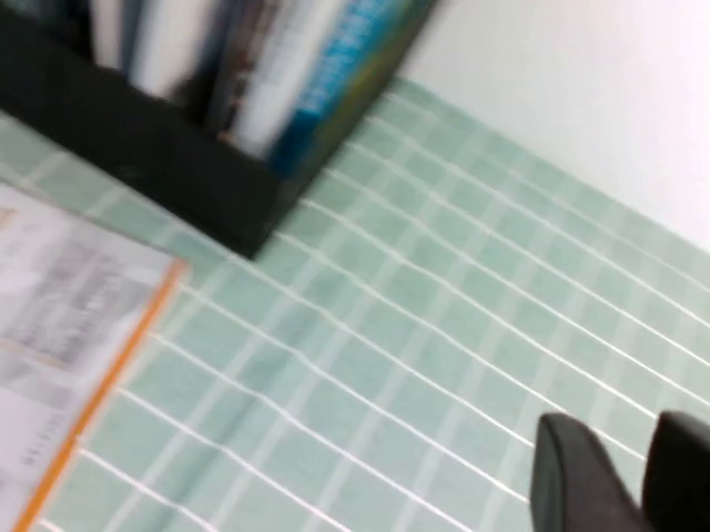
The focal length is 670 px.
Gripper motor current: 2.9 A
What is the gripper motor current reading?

2.9 A

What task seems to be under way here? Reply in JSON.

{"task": "unclear, possibly handling or shelving books", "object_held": "none visible"}

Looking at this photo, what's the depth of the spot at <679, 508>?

0.105m

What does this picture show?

A blurry, tilted view of a pale green surface with a white grid pattern, with a black holder of what look like books at the top left, a printed sheet or booklet with an orange edge at the left, and dark gripper fingers at the bottom right.

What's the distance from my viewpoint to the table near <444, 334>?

0.465m

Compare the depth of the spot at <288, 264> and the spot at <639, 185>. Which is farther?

The spot at <639, 185>

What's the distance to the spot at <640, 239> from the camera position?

0.578m

